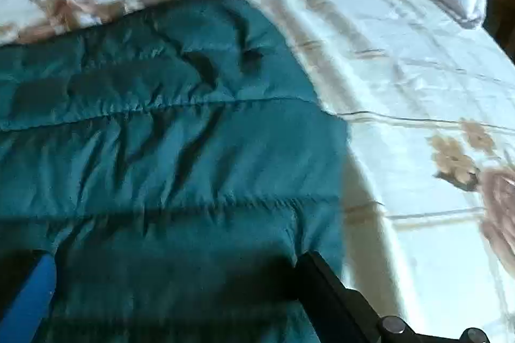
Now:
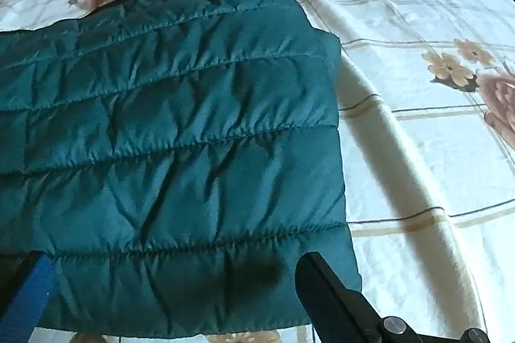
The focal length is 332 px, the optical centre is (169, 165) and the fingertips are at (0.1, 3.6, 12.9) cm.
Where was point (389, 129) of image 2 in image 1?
[384, 251]
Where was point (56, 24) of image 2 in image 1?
[4, 48]
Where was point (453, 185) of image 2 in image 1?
[436, 311]
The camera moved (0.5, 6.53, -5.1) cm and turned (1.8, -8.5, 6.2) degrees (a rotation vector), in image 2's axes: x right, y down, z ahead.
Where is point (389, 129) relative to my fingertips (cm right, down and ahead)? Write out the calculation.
Same point in image 1: (384, 251)
Lens distortion: too large to triangulate
Depth by eye ≈ 19.1 cm
Right of the camera ≈ 15.2 cm
Down from the camera ≈ -2.5 cm
From the fingertips = (right, down, depth) - fingertips = (15.2, -2.5, 19.1) - (0.1, 3.6, 12.9) = (15.1, -6.1, 6.2) cm
Would closing now pinch that exact spot? no
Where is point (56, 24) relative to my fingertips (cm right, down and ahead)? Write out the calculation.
Same point in image 1: (4, 48)
Lens distortion: too large to triangulate
Depth by eye ≈ 24.1 cm
Right of the camera ≈ -9.1 cm
Down from the camera ≈ -11.5 cm
From the fingertips = (right, down, depth) - fingertips = (-9.1, -11.5, 24.1) - (0.1, 3.6, 12.9) = (-9.2, -15.1, 11.2) cm
Would closing now pinch that exact spot? no
